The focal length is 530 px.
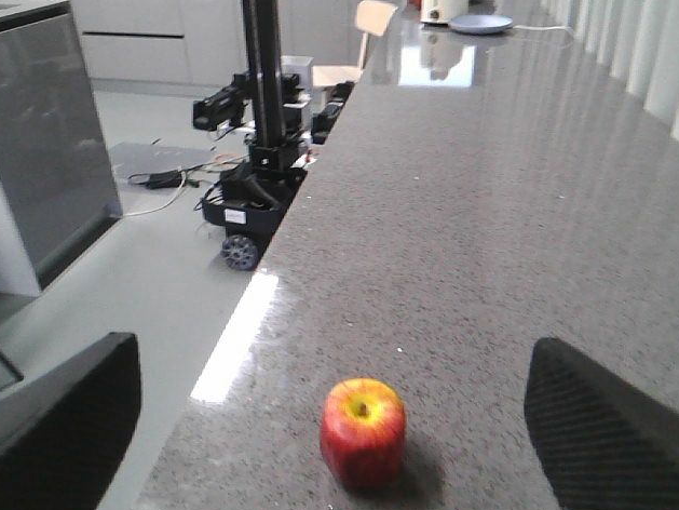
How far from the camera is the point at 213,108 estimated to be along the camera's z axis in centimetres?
219.0

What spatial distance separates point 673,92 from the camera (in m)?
1.08

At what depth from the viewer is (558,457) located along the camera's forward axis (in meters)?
0.10

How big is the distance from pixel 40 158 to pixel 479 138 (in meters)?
1.65

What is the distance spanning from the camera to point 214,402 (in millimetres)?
481

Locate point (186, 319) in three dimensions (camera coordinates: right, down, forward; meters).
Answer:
(-0.540, 0.226, 1.888)

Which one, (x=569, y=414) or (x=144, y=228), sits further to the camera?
(x=144, y=228)

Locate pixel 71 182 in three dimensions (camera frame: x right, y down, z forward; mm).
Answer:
(-1072, -293, 2141)

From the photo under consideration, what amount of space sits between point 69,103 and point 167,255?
69.7cm

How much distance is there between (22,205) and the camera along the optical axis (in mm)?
1884

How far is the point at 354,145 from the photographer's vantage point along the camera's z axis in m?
1.01

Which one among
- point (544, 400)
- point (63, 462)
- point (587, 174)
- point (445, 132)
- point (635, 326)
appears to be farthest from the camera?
point (445, 132)

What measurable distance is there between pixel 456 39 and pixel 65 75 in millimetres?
1460

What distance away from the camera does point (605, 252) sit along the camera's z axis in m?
0.69

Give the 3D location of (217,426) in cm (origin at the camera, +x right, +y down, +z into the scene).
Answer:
(-10.4, 14.6, 46.0)

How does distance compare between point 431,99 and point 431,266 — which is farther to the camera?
point 431,99

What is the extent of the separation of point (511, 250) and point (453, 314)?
16.5cm

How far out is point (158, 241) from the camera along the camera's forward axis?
2.33 m

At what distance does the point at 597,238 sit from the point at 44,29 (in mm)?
1986

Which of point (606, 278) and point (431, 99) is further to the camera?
point (431, 99)

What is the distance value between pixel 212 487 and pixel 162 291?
171.3cm

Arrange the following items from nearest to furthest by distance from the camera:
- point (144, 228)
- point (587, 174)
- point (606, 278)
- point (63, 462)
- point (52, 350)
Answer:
point (63, 462) < point (606, 278) < point (587, 174) < point (52, 350) < point (144, 228)

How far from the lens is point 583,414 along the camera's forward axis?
0.10m
